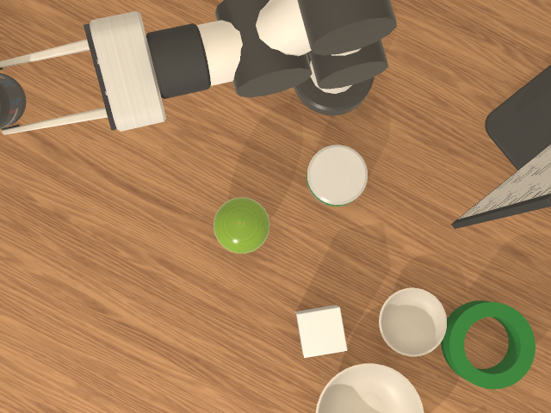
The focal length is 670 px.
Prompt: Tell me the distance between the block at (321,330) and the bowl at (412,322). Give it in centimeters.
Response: 14.3

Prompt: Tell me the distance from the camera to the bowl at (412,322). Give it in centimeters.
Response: 95.3

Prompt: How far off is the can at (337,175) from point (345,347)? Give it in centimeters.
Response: 23.4

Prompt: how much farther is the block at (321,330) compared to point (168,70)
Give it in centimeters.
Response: 17.9

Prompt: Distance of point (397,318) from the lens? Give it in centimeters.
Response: 95.3

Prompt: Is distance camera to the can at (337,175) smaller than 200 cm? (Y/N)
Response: Y

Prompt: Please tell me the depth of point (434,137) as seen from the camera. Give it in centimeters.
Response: 98.2

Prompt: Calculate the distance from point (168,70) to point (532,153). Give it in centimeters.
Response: 54.9

